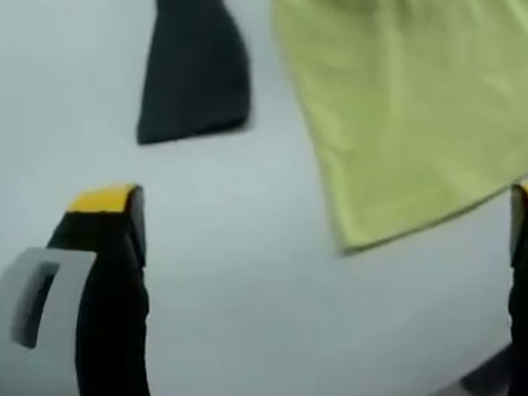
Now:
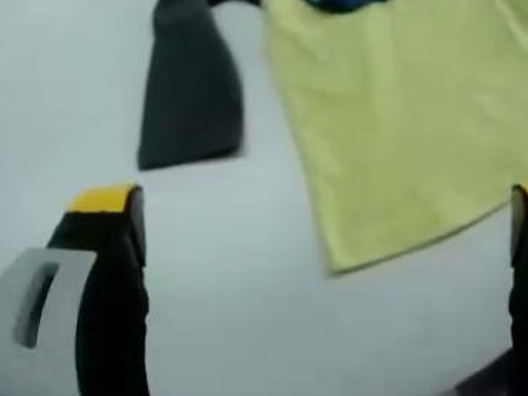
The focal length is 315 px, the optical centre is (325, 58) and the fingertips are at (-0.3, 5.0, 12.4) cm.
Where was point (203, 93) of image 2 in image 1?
[208, 67]
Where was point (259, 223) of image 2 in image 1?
[267, 198]
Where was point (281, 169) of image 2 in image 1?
[290, 142]
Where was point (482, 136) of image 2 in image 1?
[489, 115]
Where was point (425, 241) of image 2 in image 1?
[438, 218]
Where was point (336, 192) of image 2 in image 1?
[347, 167]
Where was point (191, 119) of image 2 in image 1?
[195, 93]
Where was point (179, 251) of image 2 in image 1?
[182, 230]
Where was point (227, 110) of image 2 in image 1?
[233, 83]
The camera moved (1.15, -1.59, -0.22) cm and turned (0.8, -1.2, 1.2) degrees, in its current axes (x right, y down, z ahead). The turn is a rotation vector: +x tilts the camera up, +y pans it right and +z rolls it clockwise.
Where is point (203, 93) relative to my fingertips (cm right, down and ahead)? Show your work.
In image 1: (208, 67)
Lens distortion: too large to triangulate
Depth: about 23.5 cm
Right of the camera: about -9.7 cm
Down from the camera: about 2.8 cm
From the fingertips = (right, down, depth) - fingertips = (-9.7, 2.8, 23.5) - (-0.3, 5.0, 12.4) = (-9.4, -2.2, 11.1) cm
Between the fingers? no
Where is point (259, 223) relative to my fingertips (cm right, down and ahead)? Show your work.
In image 1: (267, 198)
Lens distortion: too large to triangulate
Depth: about 17.1 cm
Right of the camera: about -4.0 cm
Down from the camera: about 10.2 cm
From the fingertips = (right, down, depth) - fingertips = (-4.0, 10.2, 17.1) - (-0.3, 5.0, 12.4) = (-3.7, 5.2, 4.7) cm
Between the fingers? no
